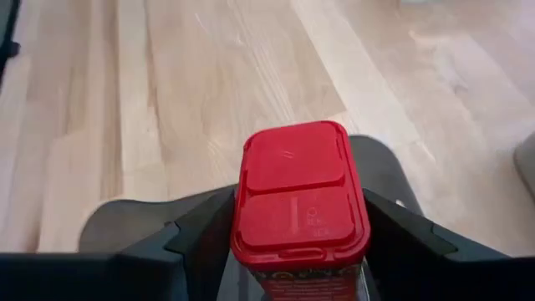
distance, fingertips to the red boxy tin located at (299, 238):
3 centimeters
